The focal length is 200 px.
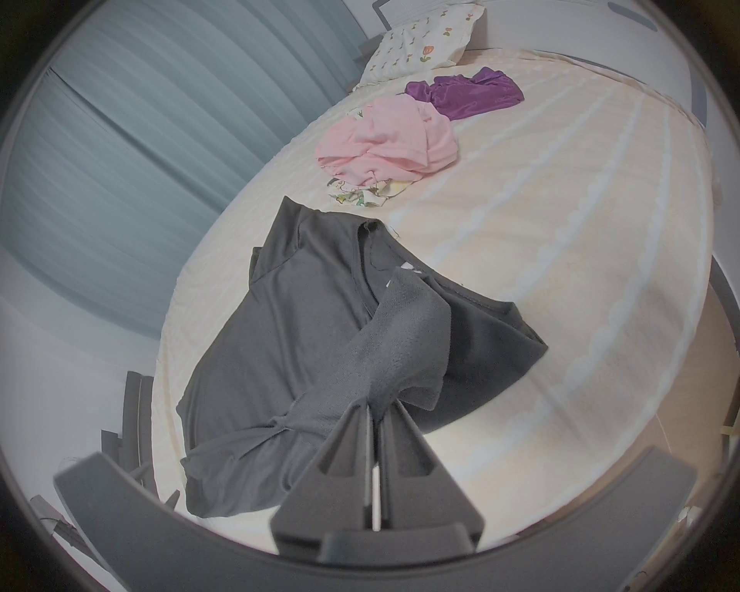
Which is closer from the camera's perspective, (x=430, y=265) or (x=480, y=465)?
(x=480, y=465)

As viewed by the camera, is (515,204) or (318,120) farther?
(318,120)

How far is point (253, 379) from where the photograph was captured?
0.234 meters

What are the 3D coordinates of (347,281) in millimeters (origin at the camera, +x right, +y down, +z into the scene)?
(-24, -16, 215)

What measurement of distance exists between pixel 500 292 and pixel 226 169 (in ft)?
5.323

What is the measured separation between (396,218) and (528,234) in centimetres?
14.4

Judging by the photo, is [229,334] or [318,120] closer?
[229,334]

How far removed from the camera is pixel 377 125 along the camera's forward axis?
8.00 inches

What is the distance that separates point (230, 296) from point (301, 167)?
0.409m

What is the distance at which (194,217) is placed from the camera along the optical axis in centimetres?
110.6

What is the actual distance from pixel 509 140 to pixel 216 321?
62.9 cm

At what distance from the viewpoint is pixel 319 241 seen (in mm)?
258

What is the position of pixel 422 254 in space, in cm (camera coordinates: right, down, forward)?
(5.3, -4.1, 19.4)

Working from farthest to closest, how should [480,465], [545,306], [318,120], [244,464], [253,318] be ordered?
1. [318,120]
2. [253,318]
3. [244,464]
4. [545,306]
5. [480,465]

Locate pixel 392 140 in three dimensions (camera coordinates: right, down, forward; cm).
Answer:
(2.8, -18.8, 20.2)

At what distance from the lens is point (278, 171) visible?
2.096 ft

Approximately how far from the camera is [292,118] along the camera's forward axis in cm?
99.4

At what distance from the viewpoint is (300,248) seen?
11.63 inches

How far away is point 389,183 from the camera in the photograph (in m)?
0.242

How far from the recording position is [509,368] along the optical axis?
113 millimetres

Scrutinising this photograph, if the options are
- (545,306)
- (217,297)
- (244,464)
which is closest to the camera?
(545,306)

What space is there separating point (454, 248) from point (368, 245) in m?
0.095

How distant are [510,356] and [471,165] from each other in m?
0.230
